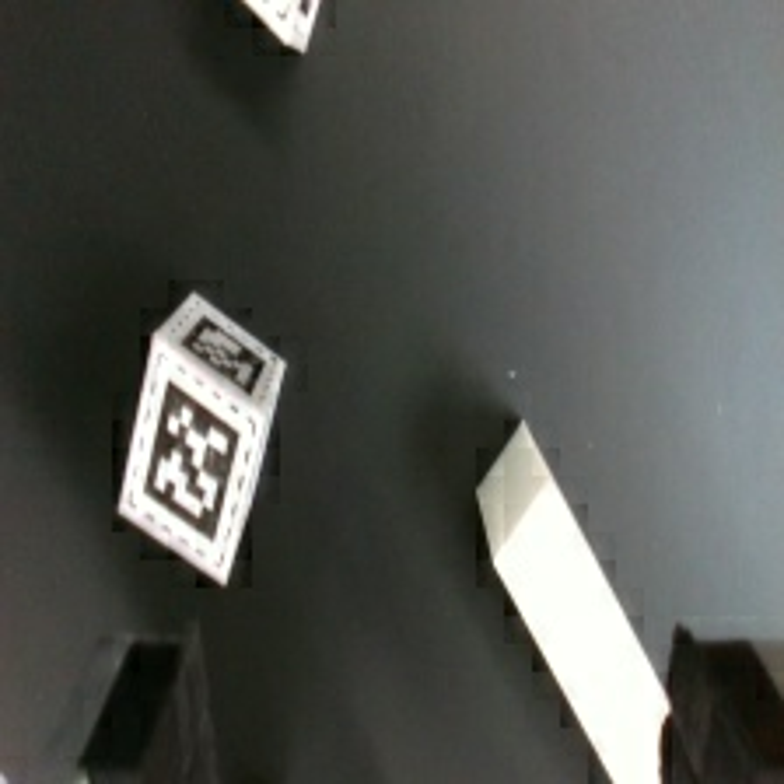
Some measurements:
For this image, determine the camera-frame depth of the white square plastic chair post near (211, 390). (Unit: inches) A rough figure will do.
~6 inches
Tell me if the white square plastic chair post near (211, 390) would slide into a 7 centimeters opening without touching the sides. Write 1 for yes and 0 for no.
1
